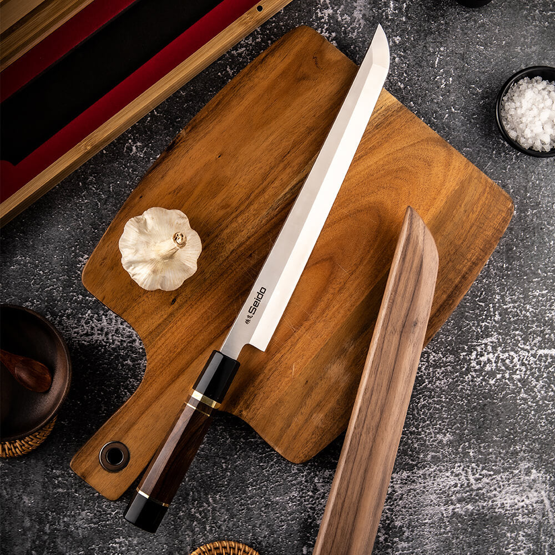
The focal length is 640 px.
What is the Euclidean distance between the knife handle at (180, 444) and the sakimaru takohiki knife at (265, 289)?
5.1 inches
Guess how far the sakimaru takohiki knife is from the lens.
19.1 inches
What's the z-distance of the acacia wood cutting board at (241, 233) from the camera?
20.0 inches
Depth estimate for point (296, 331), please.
19.9 inches
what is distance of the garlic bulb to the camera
18.8 inches
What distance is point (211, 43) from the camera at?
21.5 inches
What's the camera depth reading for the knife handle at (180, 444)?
18.5 inches
